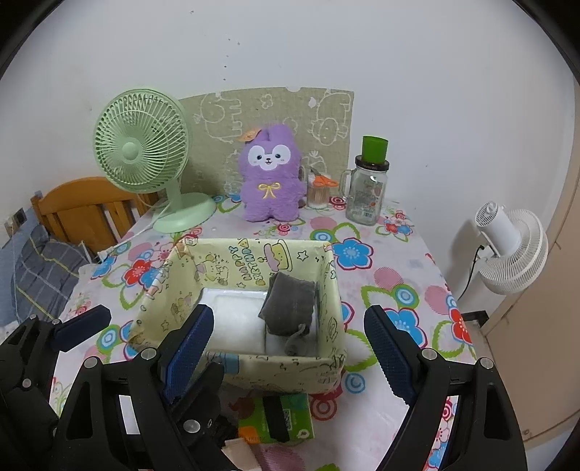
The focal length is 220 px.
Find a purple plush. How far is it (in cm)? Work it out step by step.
Location: (270, 177)
Edges: (242, 175), (299, 171)
Size in pixels = sqrt((299 - 242)^2 + (175 - 171)^2) = 57 px
Physical size ≈ 12.4 cm
Depth = focal length * physical size / size in pixels = 220 * 12.4 / 57 = 47.9 cm
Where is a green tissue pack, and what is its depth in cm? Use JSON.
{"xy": [286, 420], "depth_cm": 16.7}
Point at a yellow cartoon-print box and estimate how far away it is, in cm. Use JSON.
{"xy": [290, 373], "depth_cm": 15.4}
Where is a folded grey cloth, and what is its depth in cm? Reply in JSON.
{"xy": [288, 304], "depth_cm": 24.3}
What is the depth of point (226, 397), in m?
0.20
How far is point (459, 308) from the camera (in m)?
0.92
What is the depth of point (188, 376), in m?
0.07
